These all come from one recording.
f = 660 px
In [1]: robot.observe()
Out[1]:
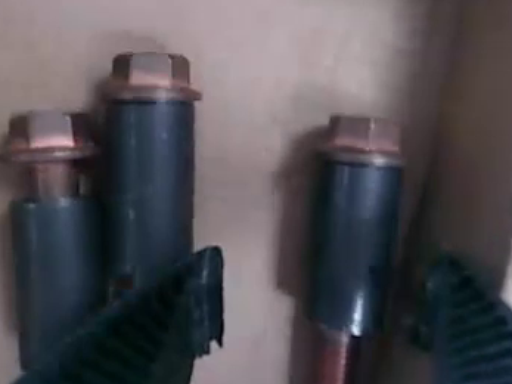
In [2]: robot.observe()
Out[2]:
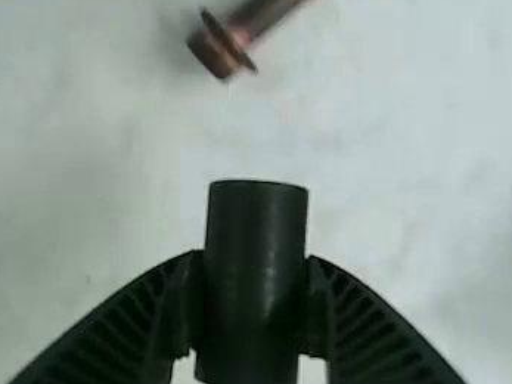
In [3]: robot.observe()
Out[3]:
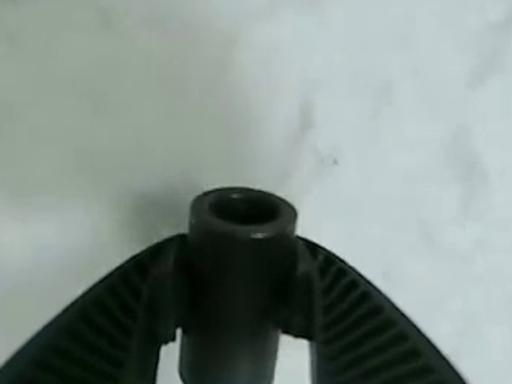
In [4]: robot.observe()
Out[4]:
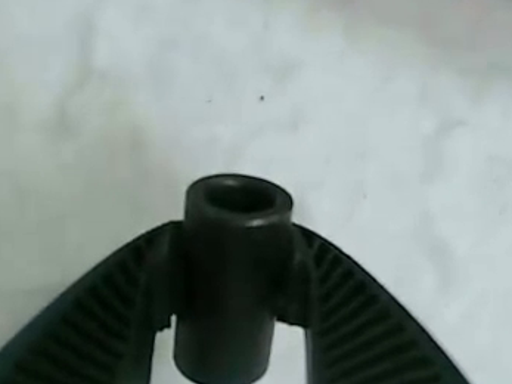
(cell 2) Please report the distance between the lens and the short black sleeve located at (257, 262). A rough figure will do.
122 mm

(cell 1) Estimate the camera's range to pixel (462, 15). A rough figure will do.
155 mm

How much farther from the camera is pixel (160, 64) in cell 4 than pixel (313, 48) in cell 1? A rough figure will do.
24 mm

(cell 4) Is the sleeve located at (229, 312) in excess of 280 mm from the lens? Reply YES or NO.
NO

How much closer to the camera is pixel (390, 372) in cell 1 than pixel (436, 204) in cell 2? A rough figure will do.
33 mm

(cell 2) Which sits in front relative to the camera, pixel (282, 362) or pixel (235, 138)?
pixel (282, 362)

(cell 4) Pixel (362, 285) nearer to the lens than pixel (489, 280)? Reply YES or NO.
YES

